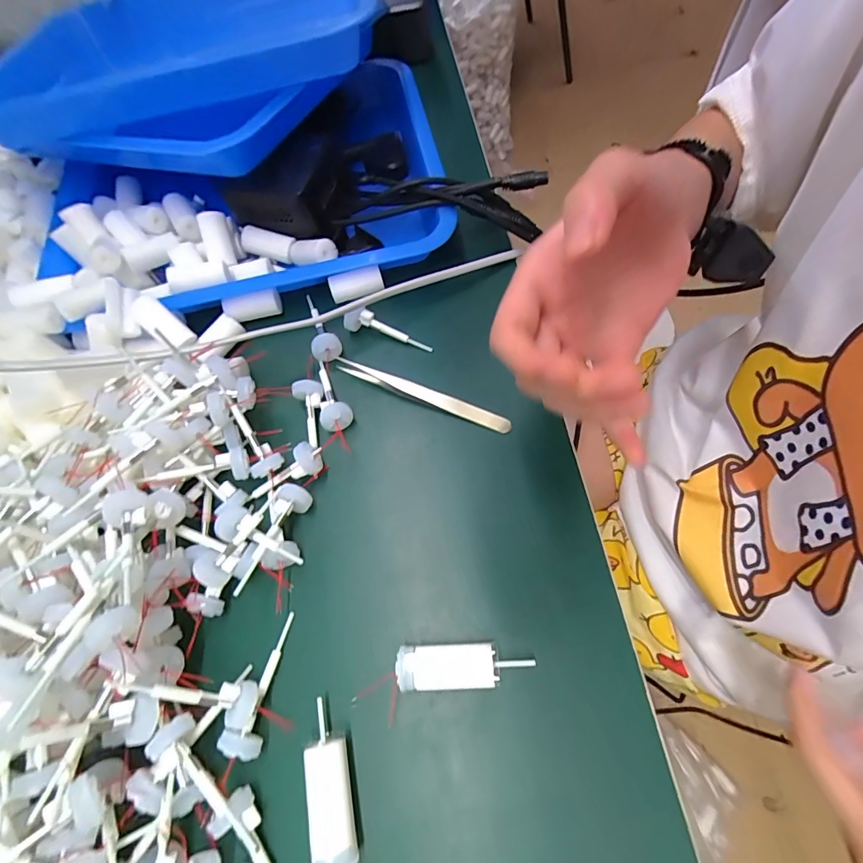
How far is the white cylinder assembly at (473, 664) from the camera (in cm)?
22.7
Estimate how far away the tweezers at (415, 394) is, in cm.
29.6
